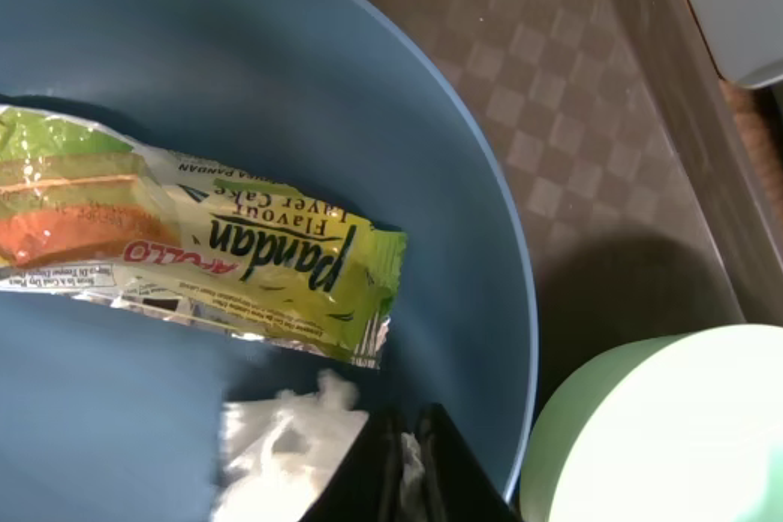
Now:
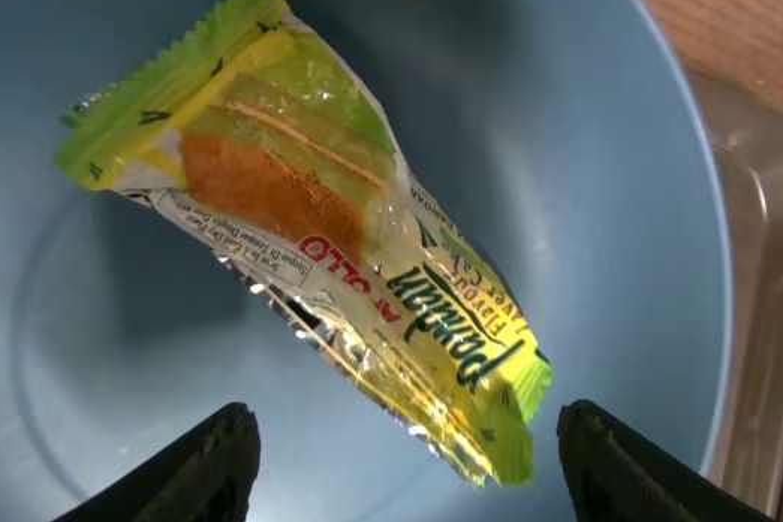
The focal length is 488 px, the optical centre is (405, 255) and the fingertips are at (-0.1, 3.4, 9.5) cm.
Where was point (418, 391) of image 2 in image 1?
[260, 317]
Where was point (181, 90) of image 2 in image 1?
out of view
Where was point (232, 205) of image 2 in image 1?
[55, 256]
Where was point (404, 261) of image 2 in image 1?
[201, 221]
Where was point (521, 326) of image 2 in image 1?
[341, 214]
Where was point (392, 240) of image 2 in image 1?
[177, 211]
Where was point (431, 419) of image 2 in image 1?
[291, 332]
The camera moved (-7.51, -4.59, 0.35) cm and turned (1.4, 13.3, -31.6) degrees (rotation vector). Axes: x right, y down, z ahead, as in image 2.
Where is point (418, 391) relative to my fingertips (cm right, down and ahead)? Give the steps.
Match in image 1: (260, 317)
Lens distortion: small
Without the rotation = (260, 317) rotated by (-1.4, -13.3, 31.6) degrees = (114, 208)
Disparity in x = 114 - 418 = -304 px
Pixels from centre = 114 - 405 = -291 px
Depth = (focal length · move right - pixels from centre · move ahead) / disparity = (488 · (-7.51) - (-291) · 0.35) / (-304) = (-3664.88 - (-101.85)) / (-304) = -3563.03 / (-304) = 11.7 cm
Right of the camera = (x - centre x) · depth / focal length = (418 - 405) · 11.7 / 488 = 0.3 cm
Down from the camera = (y - centre y) · depth / focal length = (391 - 255) · 11.7 / 488 = 3.3 cm
Offset = (right, down, depth) - fingertips = (0.3, 3.3, 11.7) - (-0.1, 3.4, 9.5) = (0.4, -0.1, 2.2) cm
Would closing now pinch that exact spot? no
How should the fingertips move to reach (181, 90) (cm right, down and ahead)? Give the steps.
Match in image 1: out of view, so can't triangulate
Depth ≈ 9.2 cm
Right of the camera = (x - centre x) · depth / focal length = (181 - 405) · 9.2 / 488 = -4.2 cm
Down from the camera = (y - centre y) · depth / focal length = (90 - 255) · 9.2 / 488 = -3.1 cm
Offset = (right, down, depth) - fingertips = (-4.2, -3.1, 9.2) - (-0.1, 3.4, 9.5) = (-4.1, -6.5, -0.3) cm
Would closing now pinch that exact spot? no
